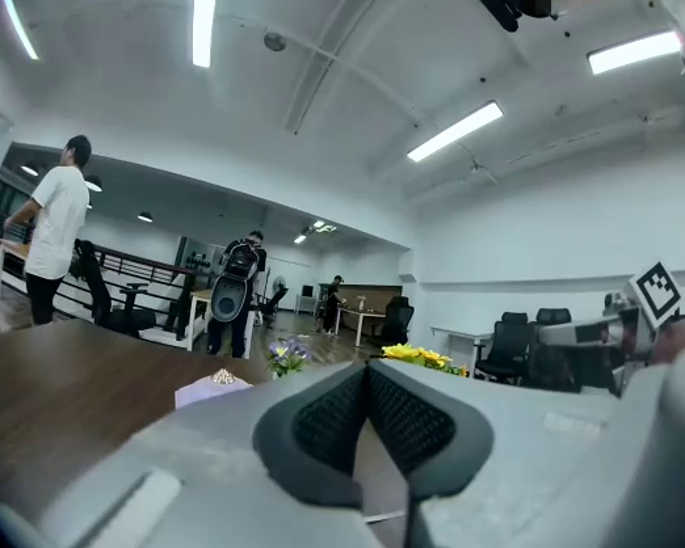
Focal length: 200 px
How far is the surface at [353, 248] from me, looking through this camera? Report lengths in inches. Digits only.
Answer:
222.3
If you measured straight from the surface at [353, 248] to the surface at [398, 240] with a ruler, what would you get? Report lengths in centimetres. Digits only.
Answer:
233.1
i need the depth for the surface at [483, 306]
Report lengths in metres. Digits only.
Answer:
2.435
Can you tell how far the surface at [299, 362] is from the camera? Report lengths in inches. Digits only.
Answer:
16.1
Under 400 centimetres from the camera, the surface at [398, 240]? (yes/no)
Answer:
yes
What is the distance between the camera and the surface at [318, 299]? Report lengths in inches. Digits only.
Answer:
211.8
